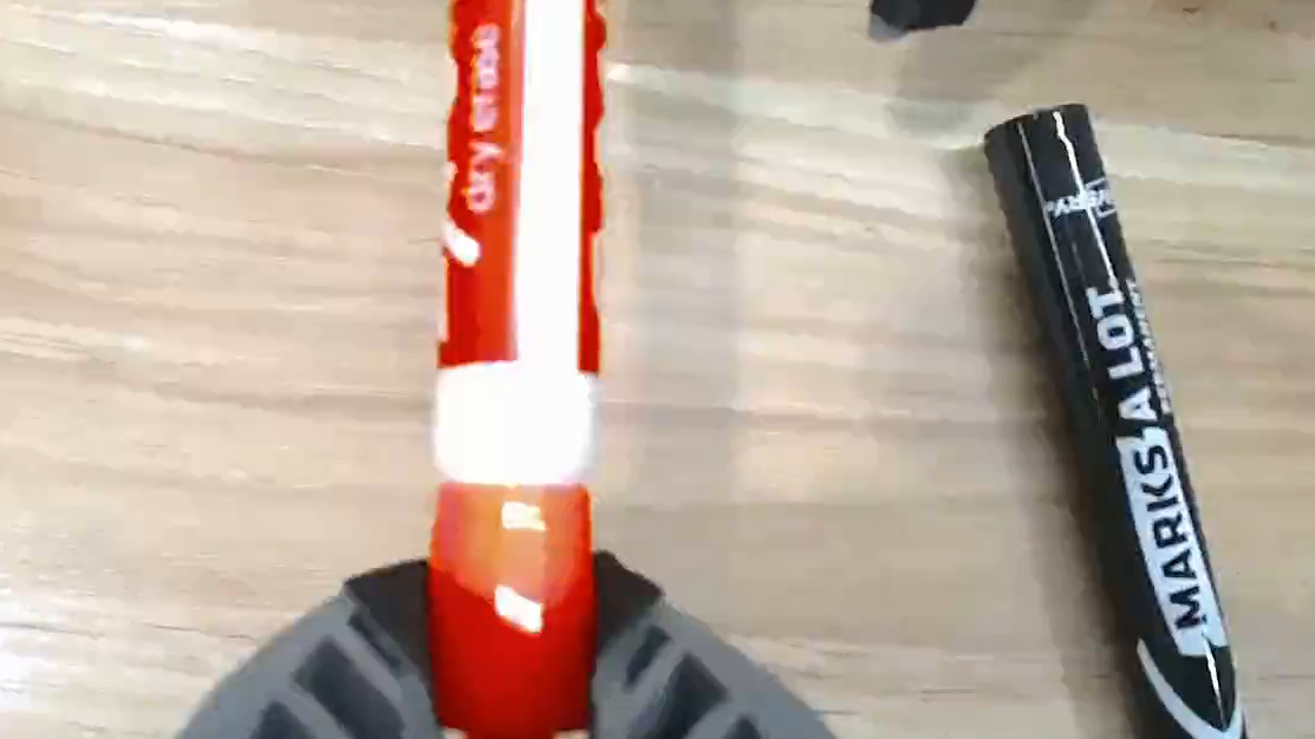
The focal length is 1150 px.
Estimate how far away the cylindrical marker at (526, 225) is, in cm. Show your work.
Real size ≈ 1.6 cm
Edges: (443, 224), (598, 226)
Size in the image = √((598 - 443)² + (226 - 224)²) = 155 px
Distance = focal length × real size / size in the image = 1150 × 1.6 / 155 = 11.9 cm
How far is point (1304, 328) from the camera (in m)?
0.217
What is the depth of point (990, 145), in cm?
20.8
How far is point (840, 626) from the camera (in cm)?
19.6
